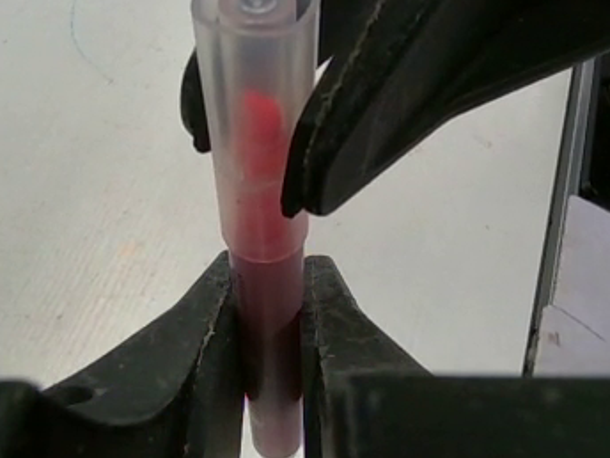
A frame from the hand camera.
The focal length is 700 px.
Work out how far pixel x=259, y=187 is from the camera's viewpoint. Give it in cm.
The camera is separated from pixel x=259, y=187 by 9.3 centimeters.
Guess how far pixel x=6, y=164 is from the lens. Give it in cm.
From where the picture was taken, pixel x=6, y=164 is about 38.4 centimeters away.
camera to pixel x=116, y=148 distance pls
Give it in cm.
The camera sees pixel x=116, y=148 at a depth of 40.7 centimeters.
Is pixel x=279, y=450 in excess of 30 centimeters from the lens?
no
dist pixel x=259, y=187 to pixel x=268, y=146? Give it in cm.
The actual distance between pixel x=259, y=187 and pixel x=268, y=146 is close to 0.7 centimeters.
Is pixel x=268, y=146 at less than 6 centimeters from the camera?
no
